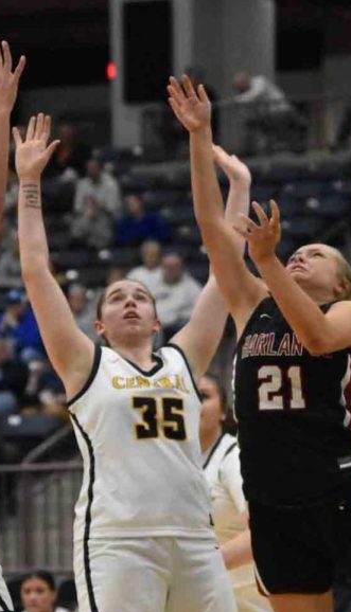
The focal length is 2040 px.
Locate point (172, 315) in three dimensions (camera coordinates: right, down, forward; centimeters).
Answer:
(-3, 8, 1882)

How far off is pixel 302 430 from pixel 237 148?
1579cm

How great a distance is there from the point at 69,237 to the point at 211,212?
14994 mm

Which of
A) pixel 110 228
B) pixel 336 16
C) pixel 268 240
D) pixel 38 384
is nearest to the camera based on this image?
pixel 268 240

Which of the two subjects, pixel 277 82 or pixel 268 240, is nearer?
pixel 268 240

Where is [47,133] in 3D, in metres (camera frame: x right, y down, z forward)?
(-0.42, -0.57, 6.76)

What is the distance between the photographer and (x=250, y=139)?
73.9 feet

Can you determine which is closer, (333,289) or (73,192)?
(333,289)

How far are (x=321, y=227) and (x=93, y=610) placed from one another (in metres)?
14.8

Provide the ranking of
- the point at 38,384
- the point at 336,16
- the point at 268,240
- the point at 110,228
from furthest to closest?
the point at 336,16, the point at 110,228, the point at 38,384, the point at 268,240

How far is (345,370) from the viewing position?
23.0ft

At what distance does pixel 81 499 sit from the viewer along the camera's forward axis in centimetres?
709

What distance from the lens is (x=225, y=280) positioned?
7.28m

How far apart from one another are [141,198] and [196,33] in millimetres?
2277

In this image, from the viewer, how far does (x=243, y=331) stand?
720 cm

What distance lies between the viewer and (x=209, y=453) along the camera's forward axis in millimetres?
9029

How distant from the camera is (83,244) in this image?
21.9m

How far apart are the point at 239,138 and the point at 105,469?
15716 mm

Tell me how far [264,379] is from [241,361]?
0.15 meters

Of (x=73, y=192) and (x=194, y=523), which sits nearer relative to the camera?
(x=194, y=523)

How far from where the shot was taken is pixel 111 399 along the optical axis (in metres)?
7.02

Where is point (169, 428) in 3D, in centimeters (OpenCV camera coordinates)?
(-2, 42, 704)

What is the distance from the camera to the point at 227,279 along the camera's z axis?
727 cm
